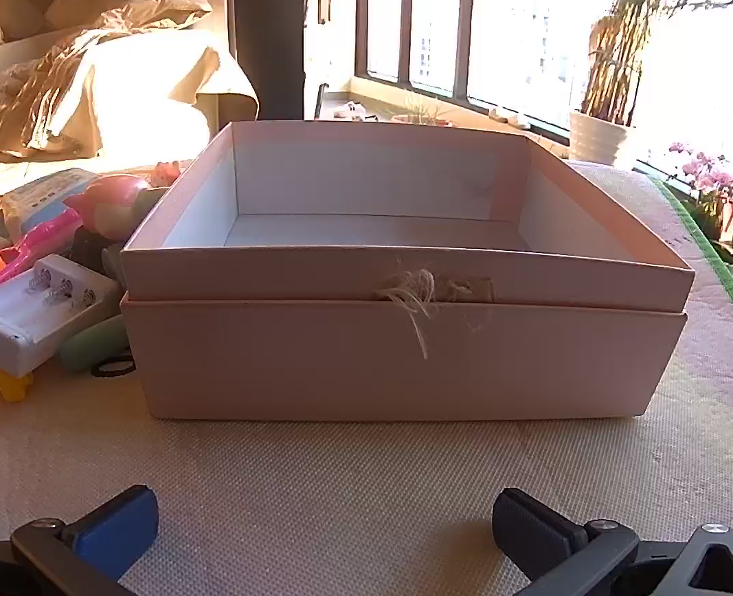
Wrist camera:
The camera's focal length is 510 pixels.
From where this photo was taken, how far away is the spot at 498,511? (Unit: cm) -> Estimated at 12.9 cm.
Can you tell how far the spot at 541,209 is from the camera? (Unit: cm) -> 29.8 cm or so.
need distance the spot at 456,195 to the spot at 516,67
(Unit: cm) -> About 277.8 cm.
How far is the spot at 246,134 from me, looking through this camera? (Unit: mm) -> Maybe 314 mm.
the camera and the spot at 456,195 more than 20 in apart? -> No.
